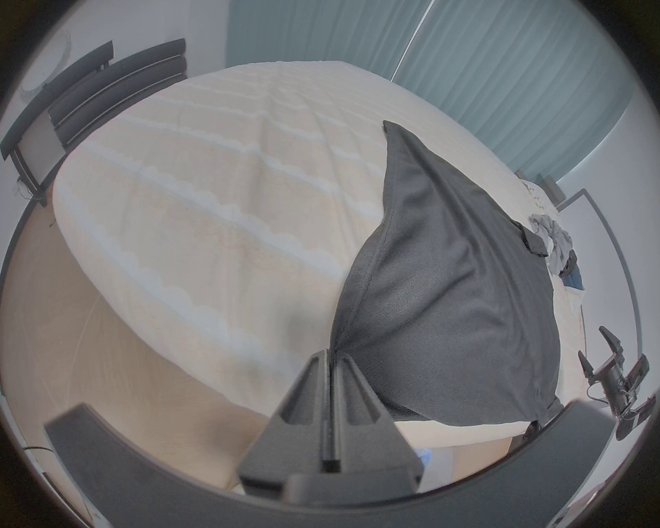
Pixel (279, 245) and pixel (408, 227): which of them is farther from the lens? pixel (408, 227)
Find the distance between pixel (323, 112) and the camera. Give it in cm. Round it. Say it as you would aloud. twenty-three centimetres
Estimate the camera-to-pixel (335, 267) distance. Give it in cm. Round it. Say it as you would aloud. thirteen centimetres
